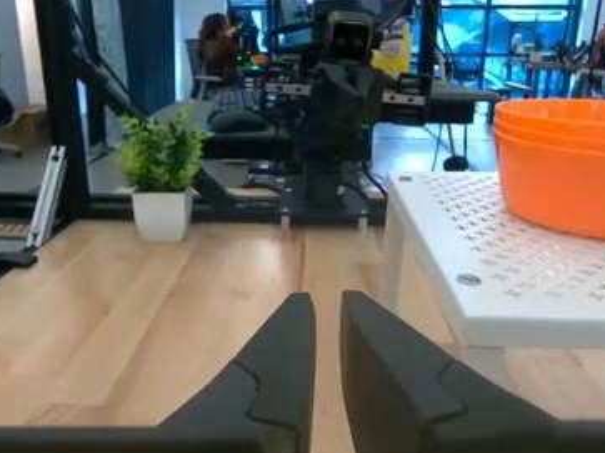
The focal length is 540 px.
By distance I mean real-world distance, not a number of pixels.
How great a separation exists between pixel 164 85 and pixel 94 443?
5733 millimetres

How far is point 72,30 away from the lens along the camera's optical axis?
2.246ft

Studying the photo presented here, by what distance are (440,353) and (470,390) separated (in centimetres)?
1.1

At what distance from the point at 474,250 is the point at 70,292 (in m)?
0.434

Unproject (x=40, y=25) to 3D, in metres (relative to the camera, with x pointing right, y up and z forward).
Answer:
(-0.334, 0.256, 0.669)

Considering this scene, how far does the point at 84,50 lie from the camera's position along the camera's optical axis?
27.54 inches

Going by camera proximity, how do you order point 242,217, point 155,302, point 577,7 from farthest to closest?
point 577,7
point 242,217
point 155,302

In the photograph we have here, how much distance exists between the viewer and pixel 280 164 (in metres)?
1.116

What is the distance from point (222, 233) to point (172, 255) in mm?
89

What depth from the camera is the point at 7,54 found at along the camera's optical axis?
176.68 inches

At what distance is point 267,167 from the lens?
111.2 centimetres

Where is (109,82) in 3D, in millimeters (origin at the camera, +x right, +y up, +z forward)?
(-264, 196, 723)

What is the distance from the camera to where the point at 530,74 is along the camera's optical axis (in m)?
4.882

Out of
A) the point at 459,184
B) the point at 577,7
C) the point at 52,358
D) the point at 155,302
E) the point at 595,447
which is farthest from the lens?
the point at 577,7

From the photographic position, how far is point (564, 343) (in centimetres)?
20.0

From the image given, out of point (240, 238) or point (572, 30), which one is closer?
point (240, 238)

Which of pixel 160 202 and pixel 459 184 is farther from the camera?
pixel 160 202

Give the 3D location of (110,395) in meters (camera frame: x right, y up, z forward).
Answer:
(-0.141, -0.124, 0.392)

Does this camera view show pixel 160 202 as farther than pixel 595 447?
Yes

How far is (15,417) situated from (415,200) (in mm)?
308

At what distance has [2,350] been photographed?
44.2 cm

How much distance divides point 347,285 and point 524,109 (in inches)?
11.64

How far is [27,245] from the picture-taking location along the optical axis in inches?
25.94
